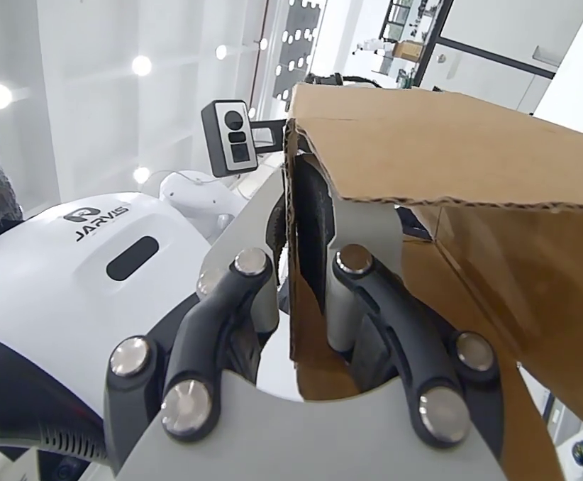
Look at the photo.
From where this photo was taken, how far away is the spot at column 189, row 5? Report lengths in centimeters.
Approx. 464.2 cm.
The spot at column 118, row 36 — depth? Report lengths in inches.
Approx. 156.9 in.
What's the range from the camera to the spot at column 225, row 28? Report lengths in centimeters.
Approx. 542.7 cm.
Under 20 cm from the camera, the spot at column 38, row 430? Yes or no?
No.
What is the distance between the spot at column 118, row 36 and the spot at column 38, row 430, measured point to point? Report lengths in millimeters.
Approx. 4902 mm.
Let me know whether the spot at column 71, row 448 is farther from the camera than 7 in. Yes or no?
Yes.
